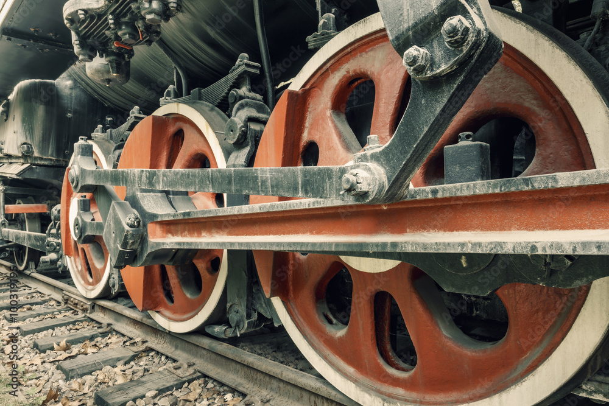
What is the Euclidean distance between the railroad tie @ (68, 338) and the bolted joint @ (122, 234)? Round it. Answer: roughly 110 cm
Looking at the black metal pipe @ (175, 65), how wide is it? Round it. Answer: roughly 4 cm
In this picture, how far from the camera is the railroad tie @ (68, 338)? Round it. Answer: roughly 357 cm
